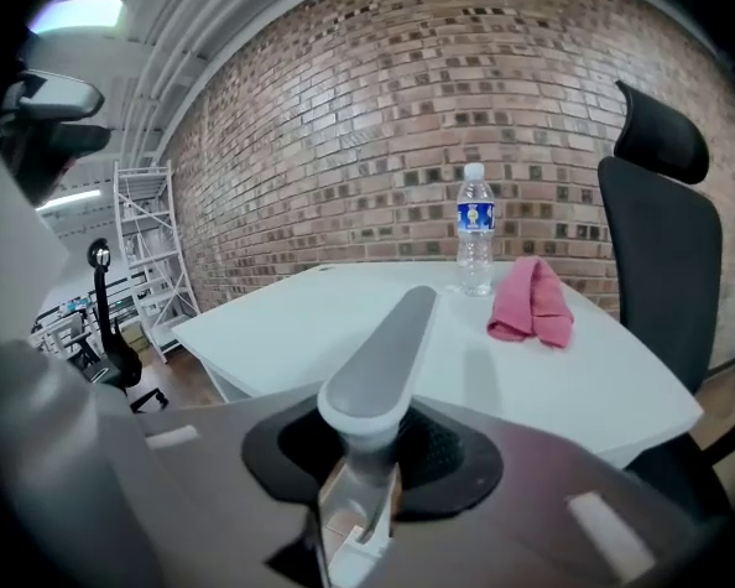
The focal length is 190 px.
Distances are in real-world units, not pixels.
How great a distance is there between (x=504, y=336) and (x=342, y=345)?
0.189 meters

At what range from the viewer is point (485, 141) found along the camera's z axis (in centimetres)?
40.2

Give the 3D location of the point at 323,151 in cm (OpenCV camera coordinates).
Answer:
(-17.6, -54.9, 60.9)

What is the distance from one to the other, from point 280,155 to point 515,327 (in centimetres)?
100.4

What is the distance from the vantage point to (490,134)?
386 mm

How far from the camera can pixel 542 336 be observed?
148mm

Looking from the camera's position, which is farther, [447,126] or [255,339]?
[447,126]

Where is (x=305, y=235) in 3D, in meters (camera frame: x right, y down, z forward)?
(-0.275, -0.254, 0.778)

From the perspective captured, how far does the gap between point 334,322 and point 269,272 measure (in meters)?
0.851

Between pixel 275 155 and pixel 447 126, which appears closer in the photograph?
pixel 447 126

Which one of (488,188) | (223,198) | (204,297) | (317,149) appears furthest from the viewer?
(204,297)

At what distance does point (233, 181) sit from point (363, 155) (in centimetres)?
82.3

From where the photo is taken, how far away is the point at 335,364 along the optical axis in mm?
187

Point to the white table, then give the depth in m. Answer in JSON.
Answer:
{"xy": [352, 311], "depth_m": 0.305}

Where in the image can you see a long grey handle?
(382, 350)

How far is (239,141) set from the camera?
2.422ft

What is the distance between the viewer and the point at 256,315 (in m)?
0.332

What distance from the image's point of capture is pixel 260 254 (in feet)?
3.071

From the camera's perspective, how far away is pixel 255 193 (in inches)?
31.90
